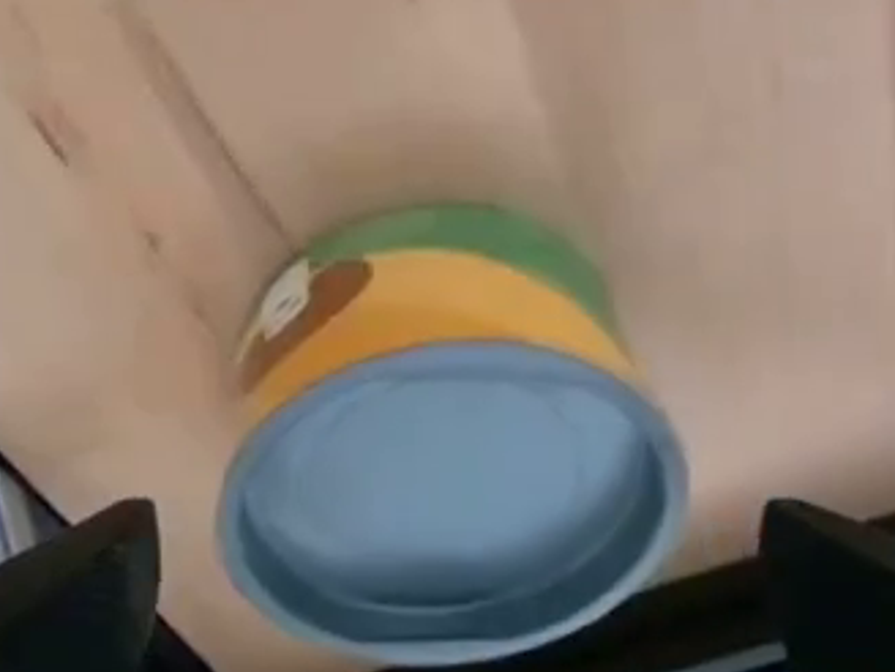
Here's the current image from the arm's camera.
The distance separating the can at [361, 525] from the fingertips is 3.1cm.
